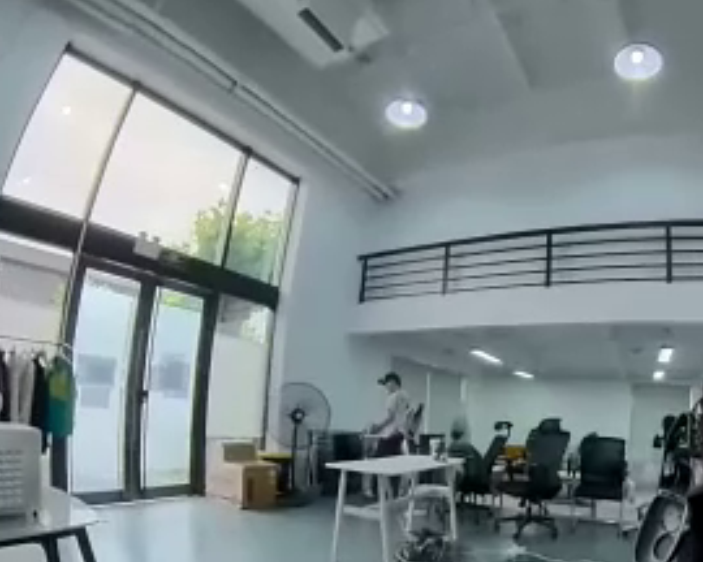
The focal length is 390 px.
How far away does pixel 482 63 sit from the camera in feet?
19.439

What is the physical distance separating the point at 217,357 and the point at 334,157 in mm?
3563

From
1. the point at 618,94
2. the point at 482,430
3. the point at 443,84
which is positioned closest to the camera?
the point at 618,94

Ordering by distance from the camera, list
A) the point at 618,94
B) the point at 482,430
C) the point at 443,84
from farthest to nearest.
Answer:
1. the point at 482,430
2. the point at 443,84
3. the point at 618,94

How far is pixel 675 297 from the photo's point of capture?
12.816 feet

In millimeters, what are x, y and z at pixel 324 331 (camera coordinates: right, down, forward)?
(-448, 793, 6609)

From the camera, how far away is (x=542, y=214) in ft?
18.556

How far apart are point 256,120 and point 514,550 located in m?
6.389

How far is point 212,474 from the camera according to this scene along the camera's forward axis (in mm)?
4925

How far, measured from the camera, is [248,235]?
618.8 centimetres

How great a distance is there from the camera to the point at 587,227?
5065mm

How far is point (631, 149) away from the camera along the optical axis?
5.179m

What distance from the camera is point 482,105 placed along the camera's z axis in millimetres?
6634

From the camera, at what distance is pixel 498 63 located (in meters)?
5.853

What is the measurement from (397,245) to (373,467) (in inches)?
192.04

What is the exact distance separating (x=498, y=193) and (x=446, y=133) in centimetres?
159.8

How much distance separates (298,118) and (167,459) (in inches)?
189.57

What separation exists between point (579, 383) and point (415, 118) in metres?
5.713

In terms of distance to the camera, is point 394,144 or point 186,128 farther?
point 394,144

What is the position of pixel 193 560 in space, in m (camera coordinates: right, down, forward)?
(-1.422, 2.045, 2.748)

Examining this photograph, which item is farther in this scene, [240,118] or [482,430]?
[482,430]

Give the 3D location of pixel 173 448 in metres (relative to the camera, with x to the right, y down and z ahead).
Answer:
(-2.356, 1.924, 4.872)
